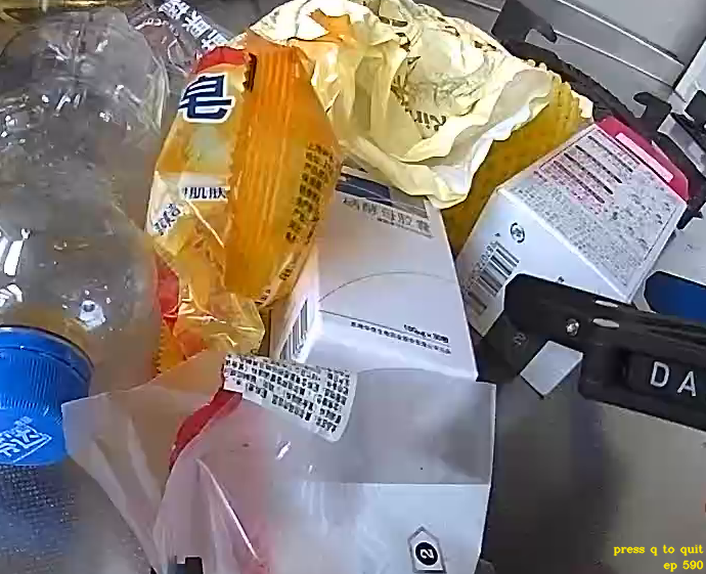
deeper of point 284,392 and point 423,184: point 423,184
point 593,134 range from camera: 10.6 in
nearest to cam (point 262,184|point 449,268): point 262,184
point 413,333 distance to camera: 6.2 in
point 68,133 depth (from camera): 5.8 in
